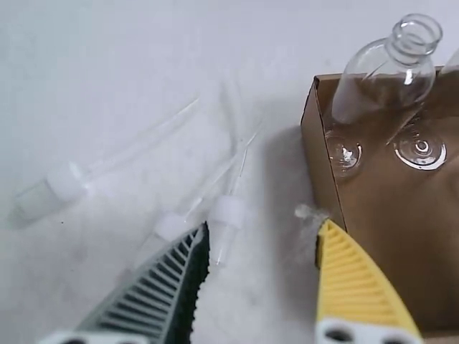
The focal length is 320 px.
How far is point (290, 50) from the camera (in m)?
0.272
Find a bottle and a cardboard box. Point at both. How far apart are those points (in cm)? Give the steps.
Bottle: pixel (388, 78), depth ≈ 15.4 cm
Cardboard box: pixel (399, 209), depth ≈ 21.1 cm
Difference in the image plane ≈ 7.7 cm
Depth difference = 21.1 − 15.4 = 5.7 cm
Straight-line distance = √(difference in the image plane² + depth difference²) = √(7.7² + 5.7²) = 9.6 cm
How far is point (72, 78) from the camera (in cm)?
25.9
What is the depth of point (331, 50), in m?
0.271
